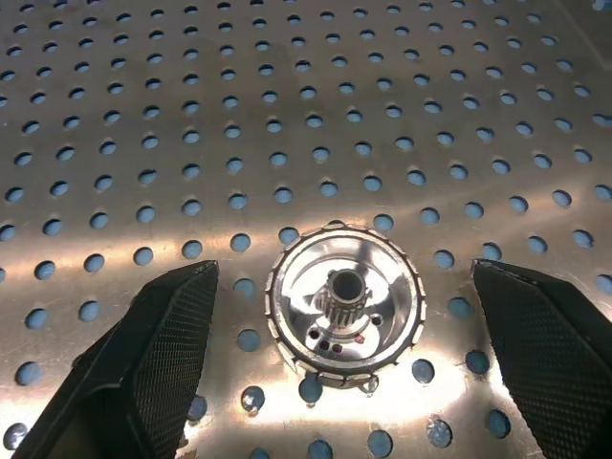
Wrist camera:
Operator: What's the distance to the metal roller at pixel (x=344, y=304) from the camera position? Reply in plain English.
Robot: Its depth is about 0.094 m.
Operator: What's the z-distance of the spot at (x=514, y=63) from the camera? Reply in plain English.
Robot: That's 0.161 m.
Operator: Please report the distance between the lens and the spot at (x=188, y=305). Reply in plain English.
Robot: Maybe 0.080 m.
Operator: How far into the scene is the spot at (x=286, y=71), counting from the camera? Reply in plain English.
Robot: Roughly 0.158 m from the viewpoint.
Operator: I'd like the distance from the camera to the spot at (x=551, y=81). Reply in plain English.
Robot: 0.157 m.
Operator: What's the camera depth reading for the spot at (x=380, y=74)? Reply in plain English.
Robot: Roughly 0.158 m.
